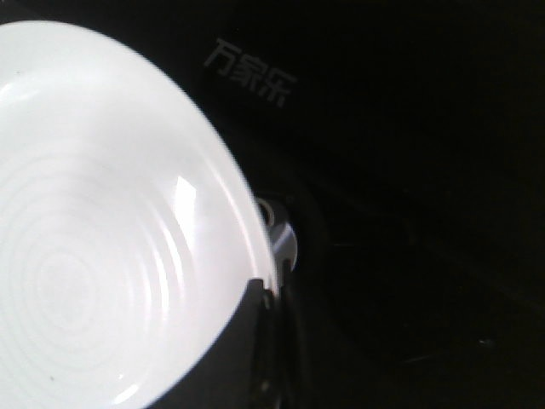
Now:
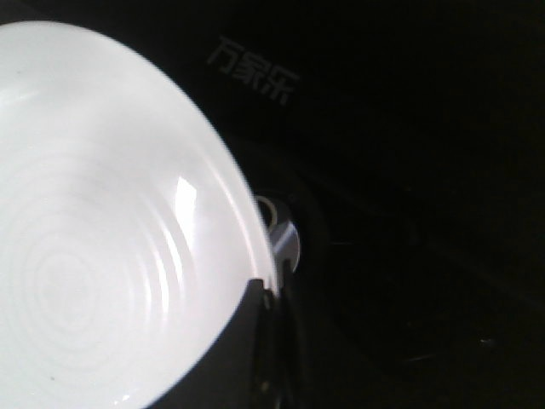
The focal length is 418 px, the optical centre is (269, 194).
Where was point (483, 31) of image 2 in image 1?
[479, 31]
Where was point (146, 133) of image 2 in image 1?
[141, 135]
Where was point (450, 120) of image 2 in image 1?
[448, 121]
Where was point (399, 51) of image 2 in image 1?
[396, 52]
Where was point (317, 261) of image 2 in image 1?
[315, 262]
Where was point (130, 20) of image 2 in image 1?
[128, 24]
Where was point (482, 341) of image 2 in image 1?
[481, 342]
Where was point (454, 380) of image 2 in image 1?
[453, 381]
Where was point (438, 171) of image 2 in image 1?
[436, 172]
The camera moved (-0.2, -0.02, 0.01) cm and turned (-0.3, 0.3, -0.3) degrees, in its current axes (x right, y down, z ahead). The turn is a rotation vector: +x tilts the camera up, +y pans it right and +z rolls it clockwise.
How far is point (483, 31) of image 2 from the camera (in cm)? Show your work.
Same point in image 1: (479, 31)
Lens distortion: small
Corrected for the turn = (479, 31) rotated by (0.3, -0.3, 0.3) degrees = (478, 30)
Disparity in x = 478 − 483 = -5 px, too small to triangulate
Depth by eye ≈ 17.3 cm
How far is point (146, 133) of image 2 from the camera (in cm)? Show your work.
Same point in image 1: (141, 135)
Lens distortion: small
Corrected for the turn = (141, 135) rotated by (0.3, -0.3, 0.3) degrees = (139, 132)
Disparity in x = 139 − 146 = -7 px, too small to triangulate
Depth by eye ≈ 13.0 cm
